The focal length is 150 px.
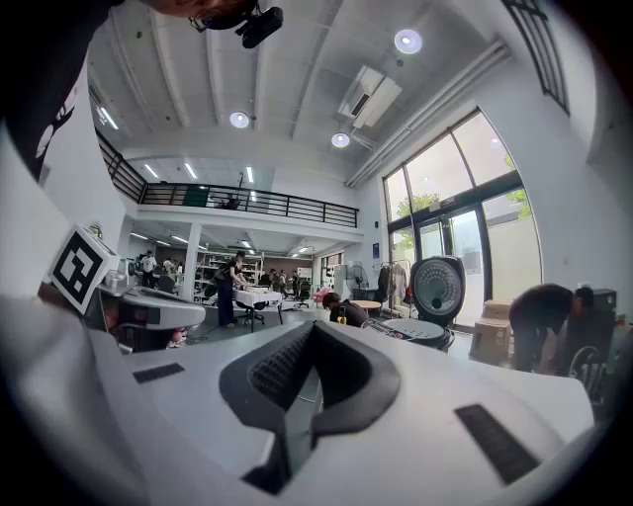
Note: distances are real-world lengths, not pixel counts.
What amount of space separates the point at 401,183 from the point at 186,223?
6.847 meters

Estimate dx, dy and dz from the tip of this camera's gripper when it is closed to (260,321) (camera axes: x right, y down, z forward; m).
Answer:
(-1.318, 1.611, 3.063)

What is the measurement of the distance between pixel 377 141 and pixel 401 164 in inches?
45.41

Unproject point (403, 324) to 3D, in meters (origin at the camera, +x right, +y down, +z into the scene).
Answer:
(0.374, 0.324, 0.560)

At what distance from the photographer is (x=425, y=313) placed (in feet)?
1.773

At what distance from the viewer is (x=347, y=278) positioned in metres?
4.768

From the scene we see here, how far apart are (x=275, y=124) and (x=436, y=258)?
596.8 centimetres

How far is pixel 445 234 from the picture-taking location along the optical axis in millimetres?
2645

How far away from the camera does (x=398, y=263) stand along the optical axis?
3521 millimetres

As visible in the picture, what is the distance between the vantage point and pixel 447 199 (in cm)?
254.6

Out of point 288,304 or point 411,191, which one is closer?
point 411,191

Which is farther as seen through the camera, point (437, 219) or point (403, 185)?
point (403, 185)

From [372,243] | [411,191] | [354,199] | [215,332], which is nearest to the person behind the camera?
[215,332]

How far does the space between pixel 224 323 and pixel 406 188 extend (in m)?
5.715

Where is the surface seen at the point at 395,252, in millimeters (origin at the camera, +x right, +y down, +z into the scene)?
(2273, 55, 4072)

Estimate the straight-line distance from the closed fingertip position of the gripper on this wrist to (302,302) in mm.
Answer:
6666

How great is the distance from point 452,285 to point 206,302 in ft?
17.978

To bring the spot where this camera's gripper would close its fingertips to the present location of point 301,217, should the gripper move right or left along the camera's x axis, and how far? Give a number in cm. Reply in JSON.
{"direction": "left", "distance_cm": 53.0}

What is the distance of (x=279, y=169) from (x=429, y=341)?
5832 millimetres

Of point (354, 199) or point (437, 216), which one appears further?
point (354, 199)

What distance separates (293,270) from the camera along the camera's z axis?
797.2 cm

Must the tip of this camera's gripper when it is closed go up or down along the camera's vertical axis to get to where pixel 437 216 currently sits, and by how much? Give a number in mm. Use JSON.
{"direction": "up", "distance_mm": 827}

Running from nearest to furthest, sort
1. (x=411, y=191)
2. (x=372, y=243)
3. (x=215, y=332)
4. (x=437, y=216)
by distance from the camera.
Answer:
(x=215, y=332) → (x=437, y=216) → (x=411, y=191) → (x=372, y=243)

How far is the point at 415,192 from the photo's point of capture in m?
3.447

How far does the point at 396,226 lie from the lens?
4069 millimetres

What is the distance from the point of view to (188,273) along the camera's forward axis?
11.061 ft

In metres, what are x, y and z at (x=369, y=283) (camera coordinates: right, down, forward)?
(1.676, 1.050, 4.599)
